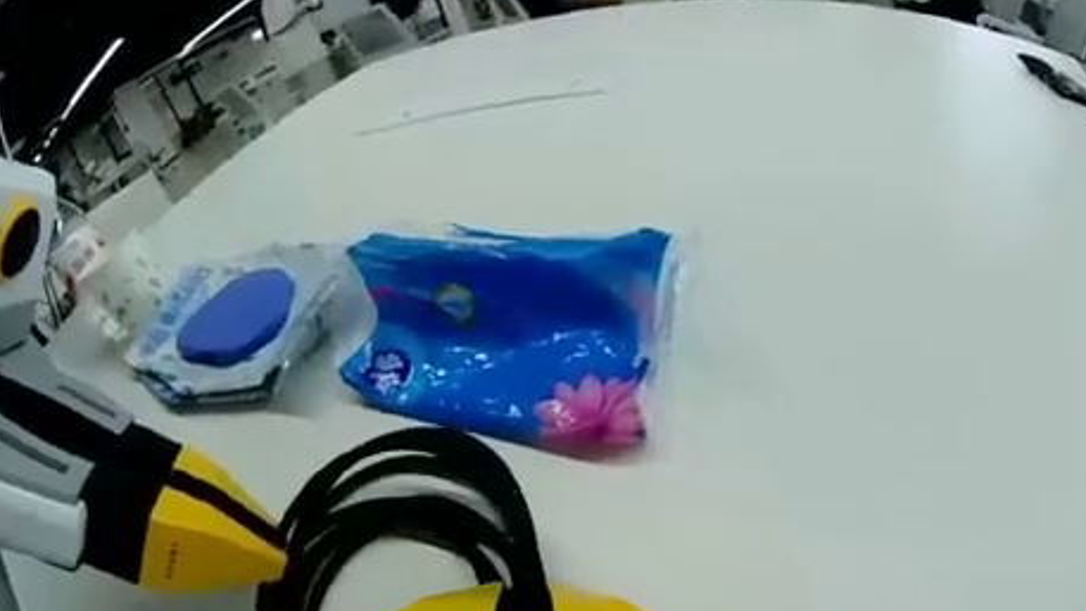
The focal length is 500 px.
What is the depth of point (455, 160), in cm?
36.9
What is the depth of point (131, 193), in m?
1.579
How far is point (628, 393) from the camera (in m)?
0.152
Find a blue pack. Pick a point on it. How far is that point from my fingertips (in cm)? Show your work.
Where the fingertips would meet: pixel (558, 570), depth ~ 12.8 cm
Blue pack: pixel (512, 338), depth ~ 19.1 cm
Ahead = object depth - fingertip depth = 19.1 - 12.8 = 6.3 cm
Right of the fingertips ~ -1.3 cm
Down from the fingertips ~ -6.6 cm
Distance = sqrt(ahead**2 + right**2 + down**2) = sqrt(6.3**2 + (-1.3)**2 + (-6.6)**2) = 9.2 cm
